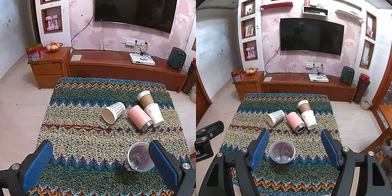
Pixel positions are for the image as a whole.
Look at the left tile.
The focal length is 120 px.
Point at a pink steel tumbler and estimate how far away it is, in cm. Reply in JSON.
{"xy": [140, 118], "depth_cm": 45.2}
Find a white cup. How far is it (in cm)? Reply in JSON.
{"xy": [154, 114], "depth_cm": 46.5}
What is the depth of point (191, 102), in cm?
154.7
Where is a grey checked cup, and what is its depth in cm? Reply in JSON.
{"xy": [113, 112], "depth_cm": 45.0}
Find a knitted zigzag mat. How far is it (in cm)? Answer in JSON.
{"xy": [80, 138], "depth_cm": 44.7}
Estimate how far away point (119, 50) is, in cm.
162.8
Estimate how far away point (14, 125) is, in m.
1.178
